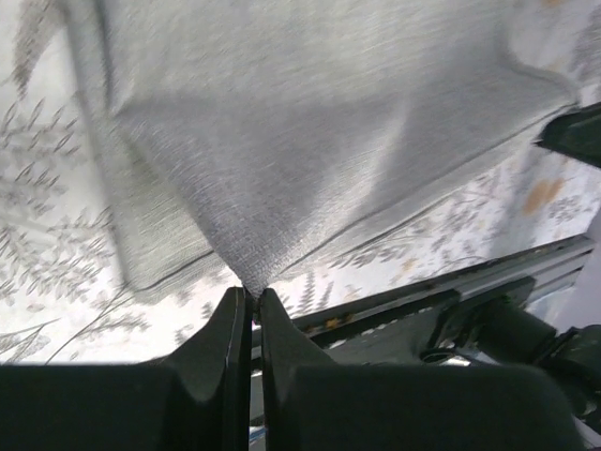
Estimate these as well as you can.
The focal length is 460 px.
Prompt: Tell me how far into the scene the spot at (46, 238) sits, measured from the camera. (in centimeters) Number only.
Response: 16.4

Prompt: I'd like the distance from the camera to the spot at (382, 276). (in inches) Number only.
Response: 13.5

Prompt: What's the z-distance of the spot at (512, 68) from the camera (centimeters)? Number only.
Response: 30.1

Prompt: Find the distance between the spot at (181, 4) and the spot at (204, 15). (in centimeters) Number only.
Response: 1.0

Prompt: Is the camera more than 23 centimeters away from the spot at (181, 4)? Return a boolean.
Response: False

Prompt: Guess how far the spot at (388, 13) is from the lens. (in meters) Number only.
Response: 0.225

